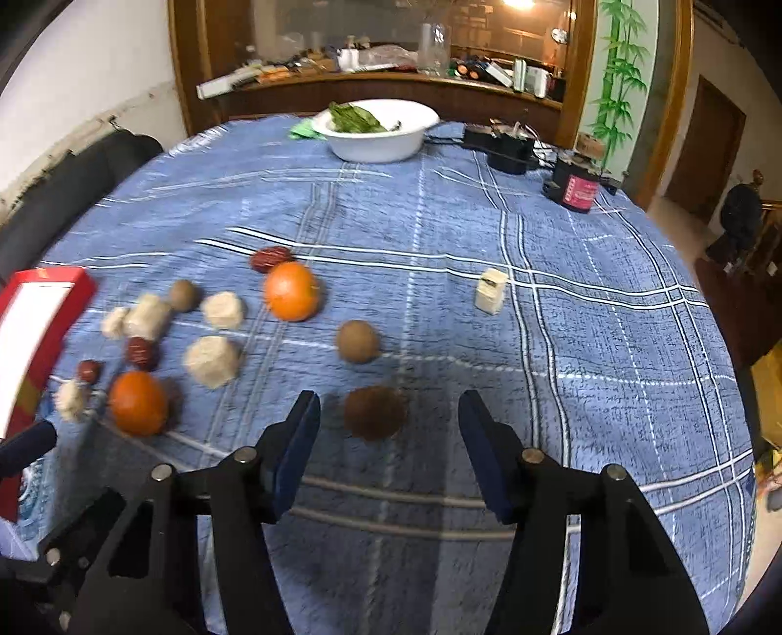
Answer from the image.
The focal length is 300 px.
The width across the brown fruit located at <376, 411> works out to 2.4 cm.
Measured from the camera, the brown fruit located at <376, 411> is 11.1 cm away.
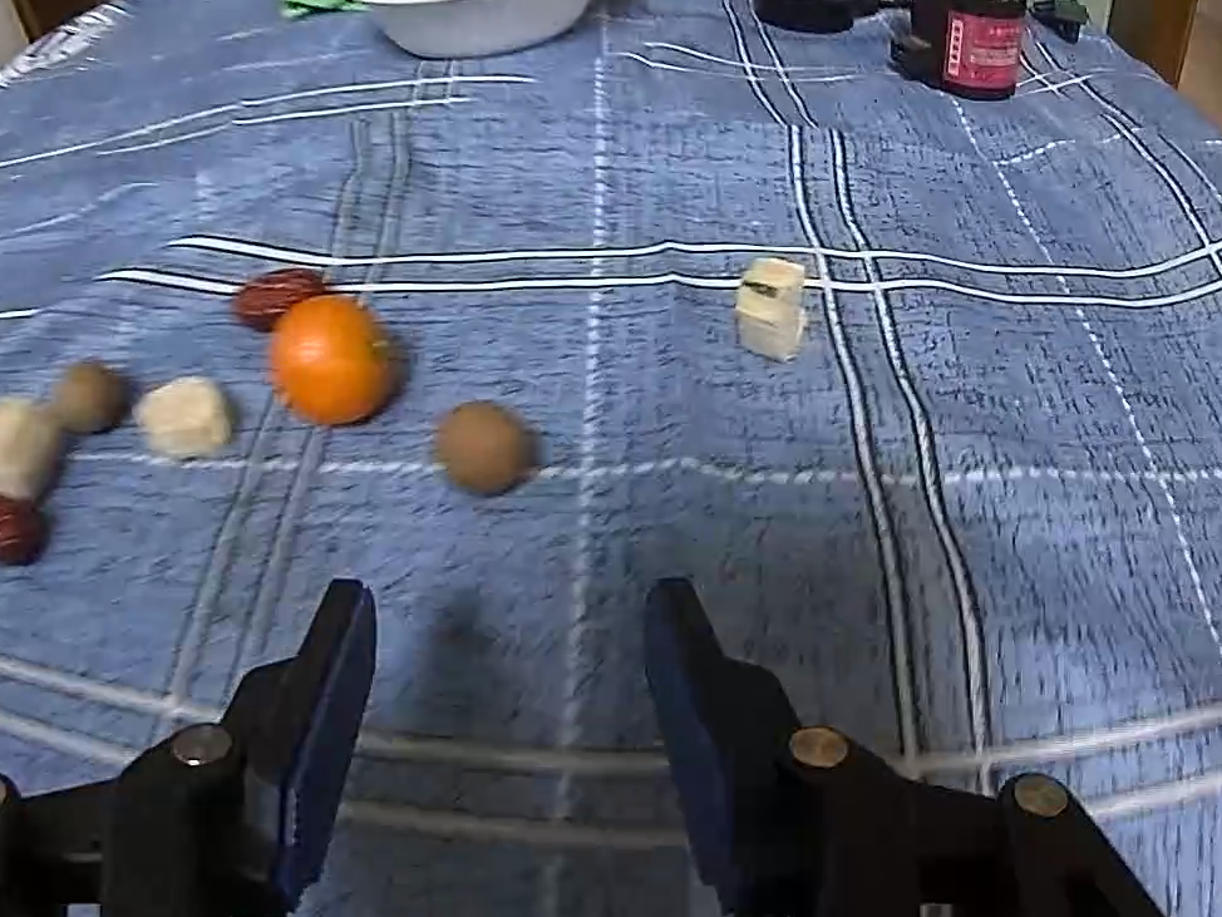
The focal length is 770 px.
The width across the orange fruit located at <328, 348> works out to 3.0 cm.
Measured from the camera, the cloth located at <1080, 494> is 14.0 cm away.
